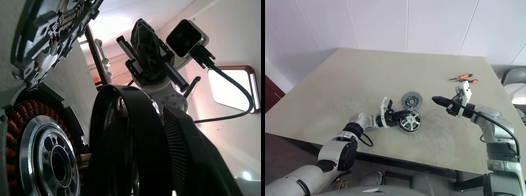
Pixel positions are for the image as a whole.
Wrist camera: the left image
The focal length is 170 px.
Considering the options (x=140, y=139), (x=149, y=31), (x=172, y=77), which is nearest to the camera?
(x=140, y=139)

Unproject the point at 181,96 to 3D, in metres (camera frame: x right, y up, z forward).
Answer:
(0.088, 0.003, 0.291)

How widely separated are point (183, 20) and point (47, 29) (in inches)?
8.69

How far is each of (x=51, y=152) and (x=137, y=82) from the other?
0.486 ft

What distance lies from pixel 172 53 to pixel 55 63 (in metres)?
0.141

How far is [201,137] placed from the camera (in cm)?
6.4

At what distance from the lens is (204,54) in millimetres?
237

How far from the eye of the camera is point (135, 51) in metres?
0.197

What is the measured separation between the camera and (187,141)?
0.061 m

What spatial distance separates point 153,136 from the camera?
0.067m

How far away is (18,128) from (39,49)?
54mm

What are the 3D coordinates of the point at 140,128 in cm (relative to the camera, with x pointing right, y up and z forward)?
(0.4, -1.2, 6.9)

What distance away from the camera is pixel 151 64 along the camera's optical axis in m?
0.208

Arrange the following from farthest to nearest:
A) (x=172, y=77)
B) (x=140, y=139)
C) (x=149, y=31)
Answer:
(x=172, y=77), (x=149, y=31), (x=140, y=139)

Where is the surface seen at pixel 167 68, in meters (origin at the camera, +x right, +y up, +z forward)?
(0.047, 0.037, 0.212)

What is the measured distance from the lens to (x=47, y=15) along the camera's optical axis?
7.4 cm

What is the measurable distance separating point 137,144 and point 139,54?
146 mm

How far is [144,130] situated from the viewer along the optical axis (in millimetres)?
68

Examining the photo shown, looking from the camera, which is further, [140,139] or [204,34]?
[204,34]

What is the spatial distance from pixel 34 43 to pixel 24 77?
0.106 ft

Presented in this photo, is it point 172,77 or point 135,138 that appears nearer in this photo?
point 135,138

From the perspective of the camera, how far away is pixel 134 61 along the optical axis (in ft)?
0.731

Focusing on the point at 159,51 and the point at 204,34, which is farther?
the point at 204,34
